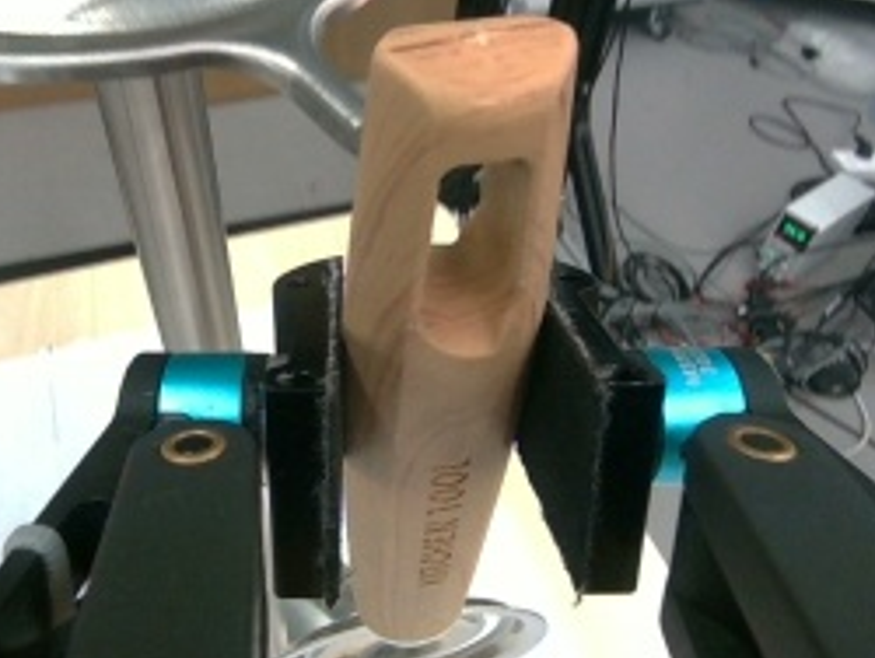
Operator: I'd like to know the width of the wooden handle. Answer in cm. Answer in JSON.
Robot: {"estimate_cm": 2.2}
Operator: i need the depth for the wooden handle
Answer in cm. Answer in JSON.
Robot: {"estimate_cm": 7.2}
